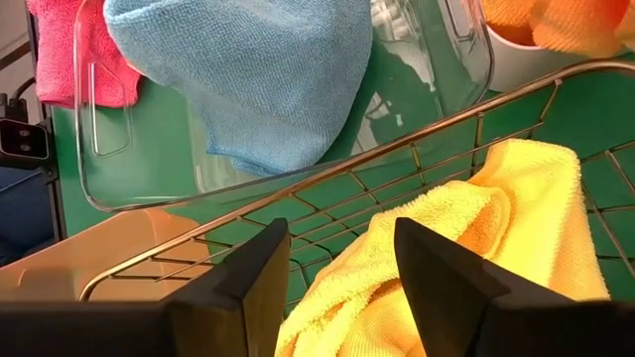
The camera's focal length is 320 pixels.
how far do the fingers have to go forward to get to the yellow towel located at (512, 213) The axial distance from the jaws to the yellow towel located at (512, 213) is 44 millimetres.
